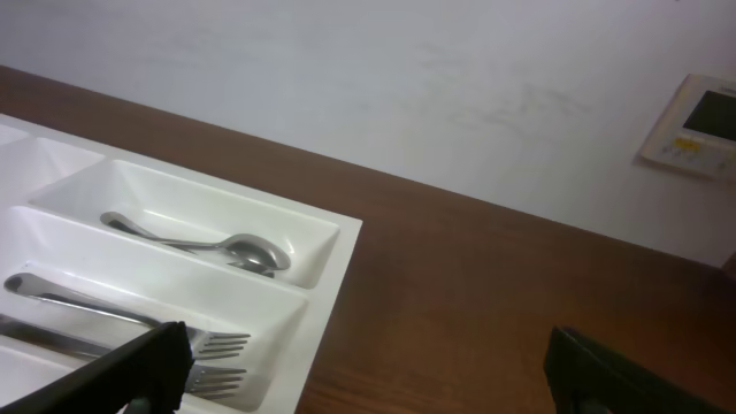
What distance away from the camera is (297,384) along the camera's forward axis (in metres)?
0.22

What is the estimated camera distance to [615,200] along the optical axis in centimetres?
59.7

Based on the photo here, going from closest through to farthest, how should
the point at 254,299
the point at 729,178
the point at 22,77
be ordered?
the point at 254,299
the point at 729,178
the point at 22,77

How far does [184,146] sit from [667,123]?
69.5 centimetres

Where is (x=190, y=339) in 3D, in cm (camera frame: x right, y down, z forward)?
(-12.9, 10.0, 27.5)

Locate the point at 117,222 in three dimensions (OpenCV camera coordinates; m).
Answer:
(-0.242, 0.017, 0.363)

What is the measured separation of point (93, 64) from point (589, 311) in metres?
0.81

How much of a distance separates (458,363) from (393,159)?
368 mm

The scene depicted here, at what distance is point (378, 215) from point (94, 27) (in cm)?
54.1

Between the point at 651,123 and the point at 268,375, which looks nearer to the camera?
the point at 268,375

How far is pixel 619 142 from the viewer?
0.56 m

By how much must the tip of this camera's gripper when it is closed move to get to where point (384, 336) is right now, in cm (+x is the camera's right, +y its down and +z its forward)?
(1.8, 7.9, 23.0)

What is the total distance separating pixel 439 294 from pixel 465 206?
0.770 ft

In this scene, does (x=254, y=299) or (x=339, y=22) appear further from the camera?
(x=339, y=22)

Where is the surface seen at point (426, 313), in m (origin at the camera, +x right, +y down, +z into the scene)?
(0.060, 0.105, 0.363)

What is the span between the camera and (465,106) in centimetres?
56.6

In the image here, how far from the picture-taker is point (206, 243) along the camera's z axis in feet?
1.20

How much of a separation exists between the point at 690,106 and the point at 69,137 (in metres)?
0.78

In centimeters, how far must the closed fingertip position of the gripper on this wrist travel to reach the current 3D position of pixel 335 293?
19.7

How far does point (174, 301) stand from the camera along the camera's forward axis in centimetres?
29.8

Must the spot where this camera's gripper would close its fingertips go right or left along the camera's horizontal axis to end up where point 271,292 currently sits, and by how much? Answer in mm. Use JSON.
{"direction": "left", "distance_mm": 70}

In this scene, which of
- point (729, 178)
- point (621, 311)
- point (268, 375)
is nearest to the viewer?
point (268, 375)

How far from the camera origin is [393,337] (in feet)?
1.07

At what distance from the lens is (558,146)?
57.3cm

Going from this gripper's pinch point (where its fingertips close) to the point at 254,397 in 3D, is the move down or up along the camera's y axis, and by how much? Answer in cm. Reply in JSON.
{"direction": "down", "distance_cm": 9.3}

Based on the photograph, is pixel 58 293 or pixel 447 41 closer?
pixel 58 293

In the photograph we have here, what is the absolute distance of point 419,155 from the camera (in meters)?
0.61
